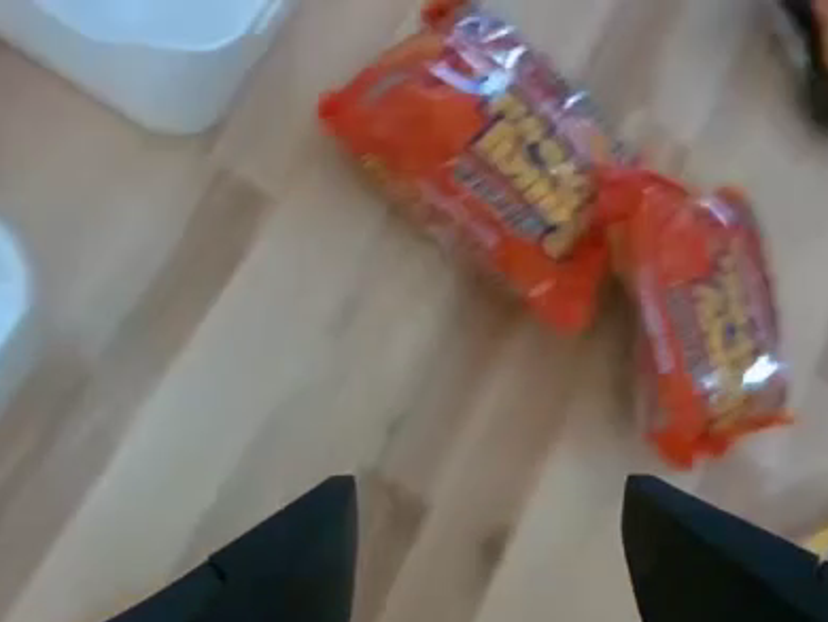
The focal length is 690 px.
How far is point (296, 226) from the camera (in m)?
0.318
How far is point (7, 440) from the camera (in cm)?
26.5
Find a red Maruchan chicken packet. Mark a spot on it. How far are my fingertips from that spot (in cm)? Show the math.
Where the fingertips would meet: pixel (489, 509), depth ≈ 11.0 cm
Red Maruchan chicken packet: pixel (459, 117), depth ≈ 29.9 cm
Forward = object depth − fingertip depth = 29.9 − 11.0 = 18.9 cm
Right of the fingertips ≈ 0.4 cm
Down from the fingertips ≈ -13.7 cm
Total distance = √(forward² + right² + down²) = √(18.9² + 0.4² + (-13.7)²) = 23.3 cm
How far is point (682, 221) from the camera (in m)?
0.330
